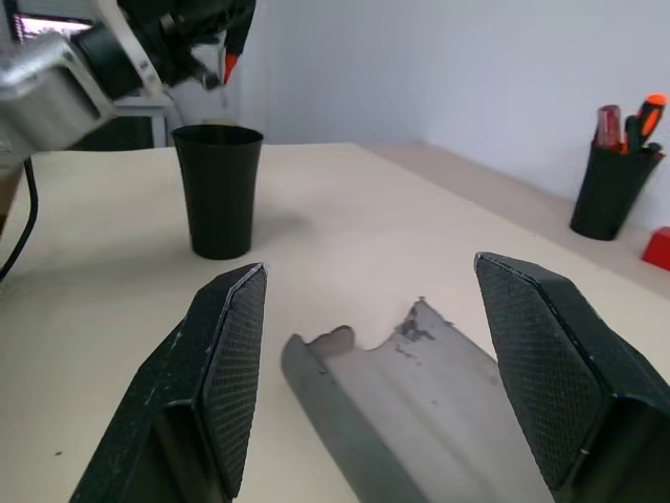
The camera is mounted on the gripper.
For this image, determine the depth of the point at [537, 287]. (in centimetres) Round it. 8 centimetres from the camera.
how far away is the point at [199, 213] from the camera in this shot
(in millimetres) Roughly 374 millimetres from the viewpoint.
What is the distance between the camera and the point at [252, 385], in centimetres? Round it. Maybe 8 centimetres.
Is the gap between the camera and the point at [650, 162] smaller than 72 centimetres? yep
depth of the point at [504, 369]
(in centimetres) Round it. Around 9 centimetres.
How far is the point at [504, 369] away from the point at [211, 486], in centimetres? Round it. About 6 centimetres.
